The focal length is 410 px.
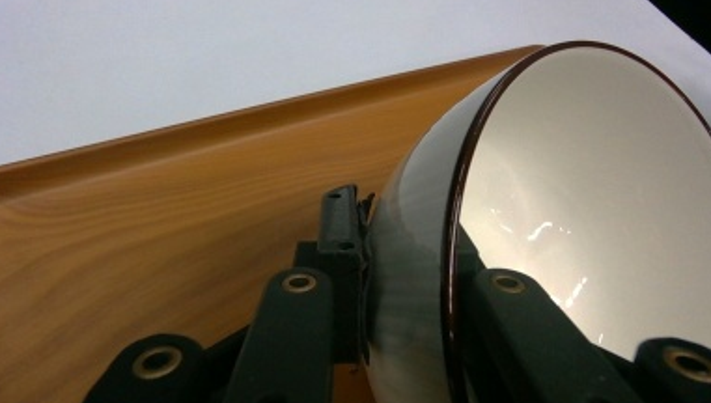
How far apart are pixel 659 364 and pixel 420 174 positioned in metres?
0.053

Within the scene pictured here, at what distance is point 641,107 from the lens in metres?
0.146

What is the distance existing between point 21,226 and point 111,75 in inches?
3.37

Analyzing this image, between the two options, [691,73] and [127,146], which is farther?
[691,73]

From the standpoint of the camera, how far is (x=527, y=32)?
13.05 inches

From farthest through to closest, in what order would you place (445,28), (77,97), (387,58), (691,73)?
1. (691,73)
2. (445,28)
3. (387,58)
4. (77,97)

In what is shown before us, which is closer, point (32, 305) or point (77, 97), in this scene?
point (32, 305)

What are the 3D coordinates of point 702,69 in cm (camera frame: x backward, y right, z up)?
(-38.9, 32.3, 12.3)

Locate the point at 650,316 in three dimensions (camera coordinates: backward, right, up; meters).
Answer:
(-0.167, 0.120, -0.047)

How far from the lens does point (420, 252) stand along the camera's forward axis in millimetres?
82

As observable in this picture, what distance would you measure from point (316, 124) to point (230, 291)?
0.322 ft

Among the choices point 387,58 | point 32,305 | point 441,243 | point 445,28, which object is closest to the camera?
point 441,243

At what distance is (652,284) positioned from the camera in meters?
0.169

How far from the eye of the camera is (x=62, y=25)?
7.83 inches

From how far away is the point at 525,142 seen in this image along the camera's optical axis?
0.168m

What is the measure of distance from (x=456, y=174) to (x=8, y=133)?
185 mm

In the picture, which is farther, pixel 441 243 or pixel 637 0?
pixel 637 0

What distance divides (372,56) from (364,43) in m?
0.012

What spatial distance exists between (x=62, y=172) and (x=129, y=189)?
0.025 meters

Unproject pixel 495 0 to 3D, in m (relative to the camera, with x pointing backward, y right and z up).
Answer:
(-0.343, 0.116, 0.167)

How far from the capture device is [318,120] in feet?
0.700

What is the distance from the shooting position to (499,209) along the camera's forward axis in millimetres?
178

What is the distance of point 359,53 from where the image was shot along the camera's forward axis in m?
0.255
